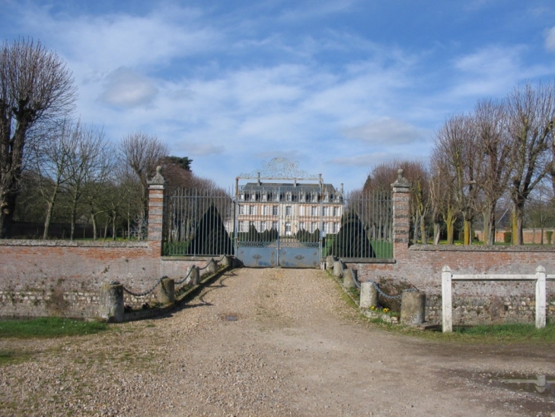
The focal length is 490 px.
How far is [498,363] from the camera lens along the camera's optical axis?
656 cm

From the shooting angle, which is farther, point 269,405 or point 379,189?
point 379,189

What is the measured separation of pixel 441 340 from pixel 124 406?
5391 mm

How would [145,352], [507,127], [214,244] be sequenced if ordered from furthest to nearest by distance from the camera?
1. [507,127]
2. [214,244]
3. [145,352]

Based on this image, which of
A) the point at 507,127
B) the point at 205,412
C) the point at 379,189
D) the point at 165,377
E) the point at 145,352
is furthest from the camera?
the point at 379,189

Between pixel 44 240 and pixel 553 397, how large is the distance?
14.0m

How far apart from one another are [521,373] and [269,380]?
10.1ft

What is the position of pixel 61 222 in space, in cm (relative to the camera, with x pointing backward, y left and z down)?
(-3833, 1680, 107)

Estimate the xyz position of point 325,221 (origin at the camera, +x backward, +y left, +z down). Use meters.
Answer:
(-17.85, -1.73, 0.47)

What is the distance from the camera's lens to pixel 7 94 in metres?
17.2

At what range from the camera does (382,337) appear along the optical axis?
27.0 ft

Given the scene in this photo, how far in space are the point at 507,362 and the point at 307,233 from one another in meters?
10.8

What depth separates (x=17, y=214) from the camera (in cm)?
3405

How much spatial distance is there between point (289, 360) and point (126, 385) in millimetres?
2243

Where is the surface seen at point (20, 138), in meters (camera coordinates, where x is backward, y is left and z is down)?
(-17.32, 9.01, -2.46)

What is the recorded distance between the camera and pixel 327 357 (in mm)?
6891

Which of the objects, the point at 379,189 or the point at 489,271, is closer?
the point at 489,271

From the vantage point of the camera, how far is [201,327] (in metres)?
8.76

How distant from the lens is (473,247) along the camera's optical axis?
14364 mm

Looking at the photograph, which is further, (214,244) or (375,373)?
(214,244)

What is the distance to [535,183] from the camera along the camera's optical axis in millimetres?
18679

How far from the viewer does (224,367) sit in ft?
20.5

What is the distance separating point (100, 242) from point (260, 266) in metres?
5.05
